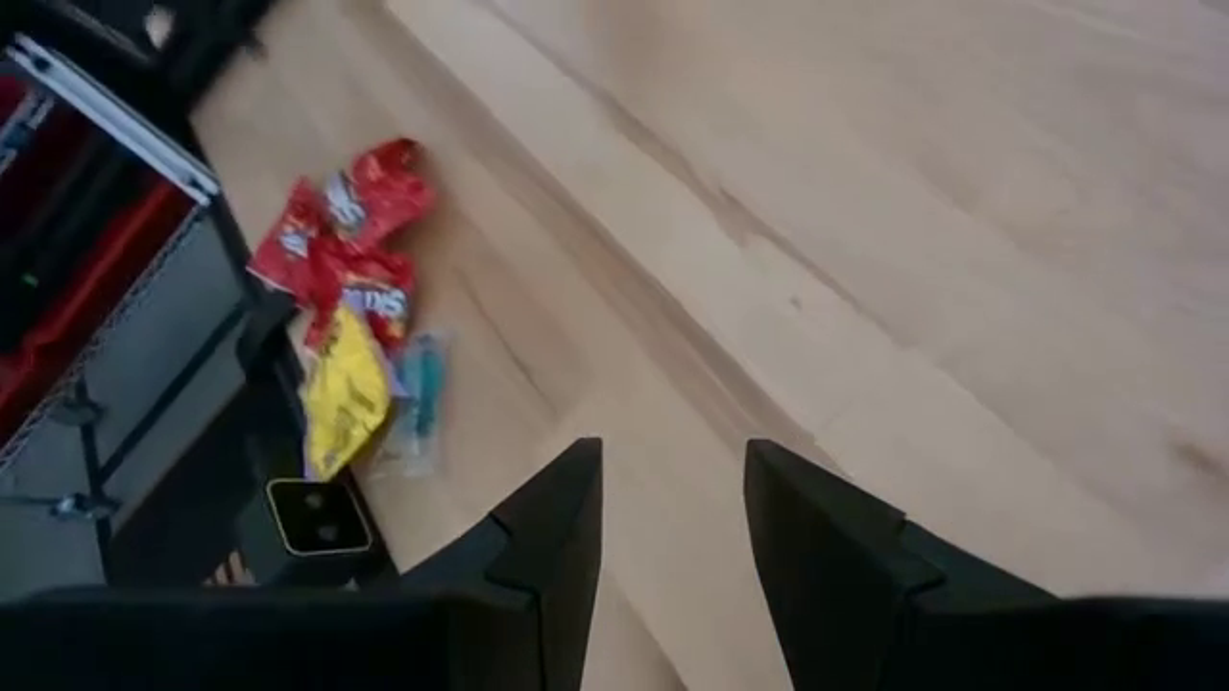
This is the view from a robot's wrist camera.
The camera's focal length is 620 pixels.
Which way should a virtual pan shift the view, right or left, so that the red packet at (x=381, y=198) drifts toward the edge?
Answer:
Right.
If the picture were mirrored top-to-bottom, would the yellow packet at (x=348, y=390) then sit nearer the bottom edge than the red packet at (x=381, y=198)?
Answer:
No.
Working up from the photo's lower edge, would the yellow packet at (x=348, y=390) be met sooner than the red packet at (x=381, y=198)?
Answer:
Yes.
